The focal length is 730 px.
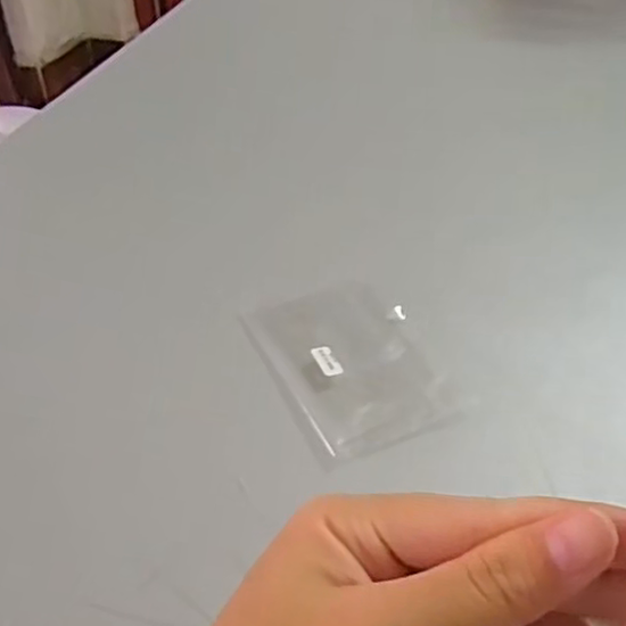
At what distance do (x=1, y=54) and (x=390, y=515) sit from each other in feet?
6.75

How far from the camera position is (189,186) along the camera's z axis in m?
0.58

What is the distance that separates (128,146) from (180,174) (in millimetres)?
45

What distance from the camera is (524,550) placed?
0.502ft

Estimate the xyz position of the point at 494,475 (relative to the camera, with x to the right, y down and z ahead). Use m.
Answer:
(0.079, 0.070, 0.316)

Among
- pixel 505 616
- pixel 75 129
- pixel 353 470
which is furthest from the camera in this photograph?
pixel 75 129

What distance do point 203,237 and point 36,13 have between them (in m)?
1.61

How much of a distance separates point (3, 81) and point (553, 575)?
2.11m

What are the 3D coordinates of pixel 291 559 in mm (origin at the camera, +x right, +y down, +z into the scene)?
(-5, 57, 168)

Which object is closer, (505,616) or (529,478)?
(505,616)

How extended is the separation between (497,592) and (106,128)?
51.8 cm

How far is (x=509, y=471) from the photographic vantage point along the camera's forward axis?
1.042 feet

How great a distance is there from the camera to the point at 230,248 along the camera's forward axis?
581 millimetres

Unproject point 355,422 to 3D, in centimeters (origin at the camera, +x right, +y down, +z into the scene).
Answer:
(1.9, 5.0, 33.2)

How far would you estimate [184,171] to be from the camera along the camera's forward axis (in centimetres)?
59.0

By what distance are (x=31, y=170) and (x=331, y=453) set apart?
1.094 ft

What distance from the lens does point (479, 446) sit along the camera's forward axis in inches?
12.87

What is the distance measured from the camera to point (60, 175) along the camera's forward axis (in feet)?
1.75

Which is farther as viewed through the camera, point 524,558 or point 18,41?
point 18,41

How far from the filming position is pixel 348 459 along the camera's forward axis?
0.32 m

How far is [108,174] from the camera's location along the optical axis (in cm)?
55.7

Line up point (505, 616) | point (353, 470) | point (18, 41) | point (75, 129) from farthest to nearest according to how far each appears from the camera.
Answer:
1. point (18, 41)
2. point (75, 129)
3. point (353, 470)
4. point (505, 616)

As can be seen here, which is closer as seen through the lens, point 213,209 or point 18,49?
point 213,209
